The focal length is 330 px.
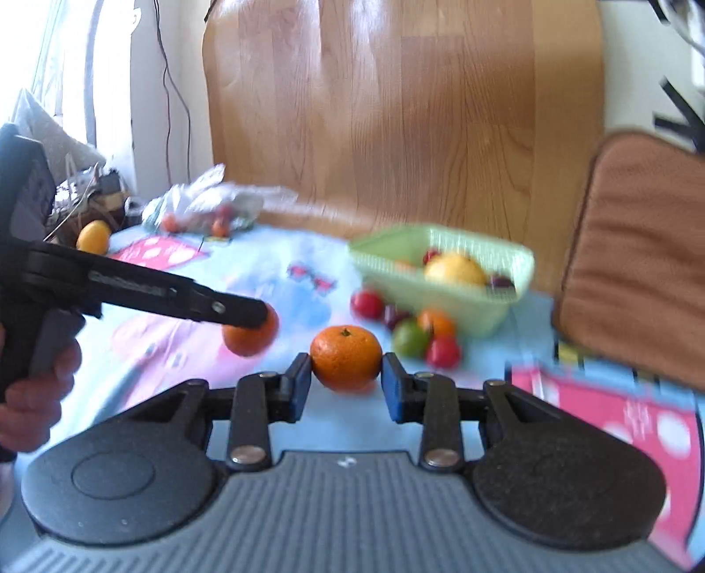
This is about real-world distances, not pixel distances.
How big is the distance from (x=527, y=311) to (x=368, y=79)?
368 mm

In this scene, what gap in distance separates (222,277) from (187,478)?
341 mm

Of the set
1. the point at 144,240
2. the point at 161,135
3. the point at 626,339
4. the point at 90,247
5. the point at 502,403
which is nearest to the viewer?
the point at 502,403

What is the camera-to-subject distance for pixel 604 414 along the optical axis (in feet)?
0.541

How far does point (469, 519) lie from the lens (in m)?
0.040

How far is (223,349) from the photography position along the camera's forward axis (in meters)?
0.247

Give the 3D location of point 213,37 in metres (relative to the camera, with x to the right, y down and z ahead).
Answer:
(-0.290, -0.537, 0.522)

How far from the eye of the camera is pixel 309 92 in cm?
47.0

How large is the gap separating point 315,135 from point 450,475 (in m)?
0.536

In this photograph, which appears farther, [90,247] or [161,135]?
[161,135]

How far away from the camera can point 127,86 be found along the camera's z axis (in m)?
0.562

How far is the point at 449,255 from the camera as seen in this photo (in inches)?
10.81

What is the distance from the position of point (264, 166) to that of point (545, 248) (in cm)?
51.4

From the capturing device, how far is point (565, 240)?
1.135 ft

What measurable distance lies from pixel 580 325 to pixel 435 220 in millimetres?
252

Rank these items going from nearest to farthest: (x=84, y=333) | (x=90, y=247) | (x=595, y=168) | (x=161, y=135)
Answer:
(x=84, y=333) < (x=595, y=168) < (x=90, y=247) < (x=161, y=135)

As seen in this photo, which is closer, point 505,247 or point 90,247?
point 505,247

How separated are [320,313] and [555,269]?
30.3cm

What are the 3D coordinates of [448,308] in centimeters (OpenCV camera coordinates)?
(8.1, 1.9, 25.1)

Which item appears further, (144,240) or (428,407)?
(144,240)

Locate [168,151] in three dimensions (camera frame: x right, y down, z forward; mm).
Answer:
(-462, -345, 712)

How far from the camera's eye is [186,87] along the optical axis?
25.26 inches

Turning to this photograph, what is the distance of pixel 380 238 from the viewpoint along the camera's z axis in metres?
0.364
